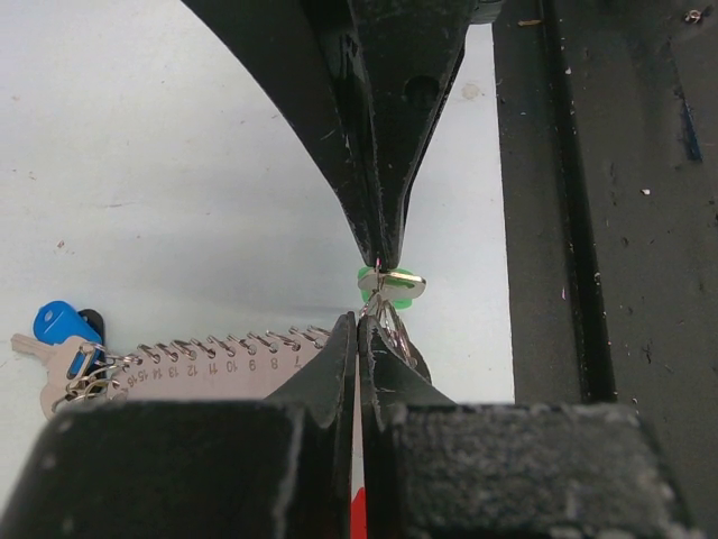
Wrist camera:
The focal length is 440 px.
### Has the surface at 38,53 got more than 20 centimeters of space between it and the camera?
Yes

